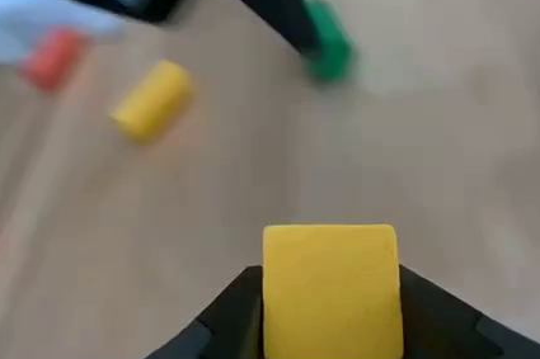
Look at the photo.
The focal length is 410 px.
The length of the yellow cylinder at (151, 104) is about 6.5cm.
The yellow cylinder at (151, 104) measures 3.5cm across.
